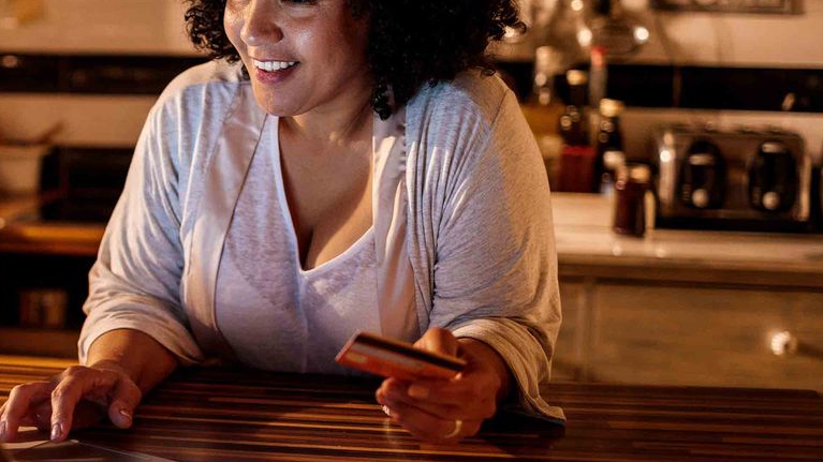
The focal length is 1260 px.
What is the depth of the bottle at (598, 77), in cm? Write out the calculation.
Endpoints: (597, 45), (597, 107)
True size: about 16.4 cm
Size in the image = 107 - 45 = 62 px
Depth = focal length * true size / size in the image = 1260 * 16.4 / 62 = 333.3 cm
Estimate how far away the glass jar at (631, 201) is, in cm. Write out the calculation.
Endpoints: (637, 163), (633, 238)
True size: about 17.1 cm
Size in the image = sqrt((637 - 633)^2 + (238 - 163)^2) = 75 px
Depth = focal length * true size / size in the image = 1260 * 17.1 / 75 = 287.3 cm
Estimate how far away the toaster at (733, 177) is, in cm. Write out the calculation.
Endpoints: (654, 174), (811, 180)
True size: about 36.8 cm
Size in the image = sqrt((811 - 654)^2 + (180 - 174)^2) = 157 px
Depth = focal length * true size / size in the image = 1260 * 36.8 / 157 = 295.3 cm
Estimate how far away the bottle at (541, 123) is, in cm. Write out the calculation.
Endpoints: (551, 48), (551, 182)
True size: about 35.3 cm
Size in the image = 182 - 48 = 134 px
Depth = focal length * true size / size in the image = 1260 * 35.3 / 134 = 331.9 cm
